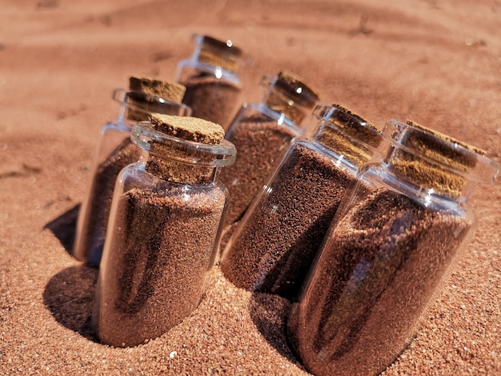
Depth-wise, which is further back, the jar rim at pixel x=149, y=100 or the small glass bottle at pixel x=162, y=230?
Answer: Looks like the jar rim.
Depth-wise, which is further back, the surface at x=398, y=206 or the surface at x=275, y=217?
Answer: Looks like the surface at x=275, y=217.
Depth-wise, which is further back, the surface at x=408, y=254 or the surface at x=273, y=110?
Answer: Looks like the surface at x=273, y=110.
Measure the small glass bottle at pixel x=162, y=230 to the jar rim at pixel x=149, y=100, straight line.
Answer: Around 4.8 cm.
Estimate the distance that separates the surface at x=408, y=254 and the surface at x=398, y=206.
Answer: It's about 0.9 cm.
